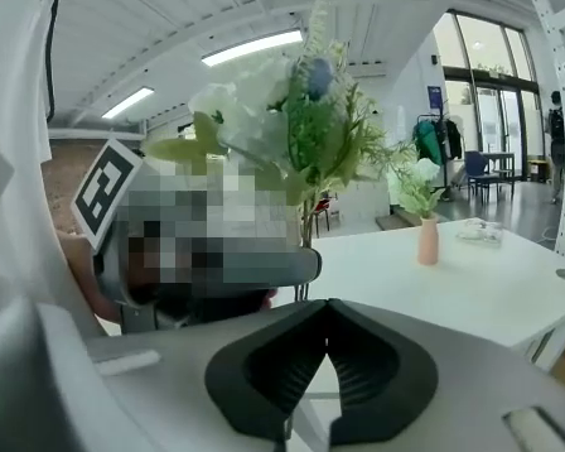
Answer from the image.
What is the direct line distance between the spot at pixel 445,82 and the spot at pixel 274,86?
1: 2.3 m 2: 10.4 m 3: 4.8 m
3: 4.8 m
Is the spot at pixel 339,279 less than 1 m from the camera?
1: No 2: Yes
2: Yes
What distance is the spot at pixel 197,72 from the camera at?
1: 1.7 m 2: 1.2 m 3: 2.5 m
3: 2.5 m
